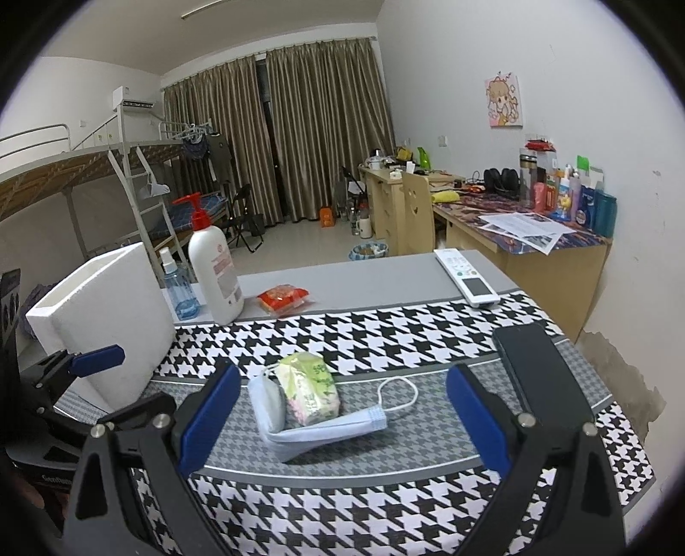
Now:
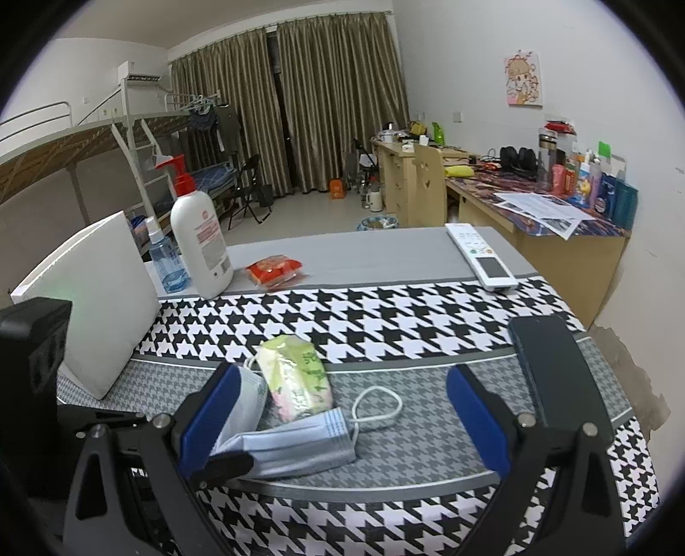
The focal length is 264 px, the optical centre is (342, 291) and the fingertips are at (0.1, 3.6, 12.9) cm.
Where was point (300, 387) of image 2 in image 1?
[310, 393]
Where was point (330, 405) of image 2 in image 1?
[337, 406]
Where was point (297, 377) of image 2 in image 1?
[308, 384]
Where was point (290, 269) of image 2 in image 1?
[299, 297]
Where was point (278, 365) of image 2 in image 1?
[293, 376]
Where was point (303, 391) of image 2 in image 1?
[313, 395]
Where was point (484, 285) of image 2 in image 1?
[470, 302]
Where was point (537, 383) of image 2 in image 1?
[520, 381]
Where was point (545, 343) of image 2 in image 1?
[526, 348]
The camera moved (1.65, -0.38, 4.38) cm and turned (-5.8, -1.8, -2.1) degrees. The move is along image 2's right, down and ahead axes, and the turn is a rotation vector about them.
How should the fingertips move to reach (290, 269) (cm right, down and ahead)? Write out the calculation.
Match in image 1: (299, 297)
Lens distortion: small
With the camera's turn undone = (299, 297) rotated by (5.8, 1.8, 2.1) degrees = (308, 269)
Shift in x = 308 - 290 = 18 px
Pixels from centre = 308 - 342 = -34 px
Depth = (focal length * move right - pixels from centre * move ahead) / shift = (264 * 1.65 - (-34) * 4.38) / 18 = (435.6 - (-148.92)) / 18 = 584.52 / 18 = 32.5 cm
Right of the camera = (x - centre x) * depth / focal length = (290 - 342) * 32.5 / 264 = -6.4 cm
Down from the camera = (y - centre y) * depth / focal length = (269 - 291) * 32.5 / 264 = -2.7 cm
Offset = (right, down, depth) - fingertips = (-6.4, -2.7, 32.5) - (0.1, 3.6, 12.9) = (-6.5, -6.3, 19.6) cm
If I closed now, would that point be between the fingertips? no
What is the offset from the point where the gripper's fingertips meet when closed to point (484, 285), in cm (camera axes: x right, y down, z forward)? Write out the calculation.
Match in image 1: (470, 302)
Lens distortion: too large to triangulate
Depth ~ 27.7 cm
Right of the camera ~ 16.6 cm
Down from the camera ~ -0.8 cm
Offset = (right, down, depth) - fingertips = (16.6, -0.8, 27.7) - (0.1, 3.6, 12.9) = (16.5, -4.4, 14.8) cm
If I closed now, would that point be between the fingertips? no
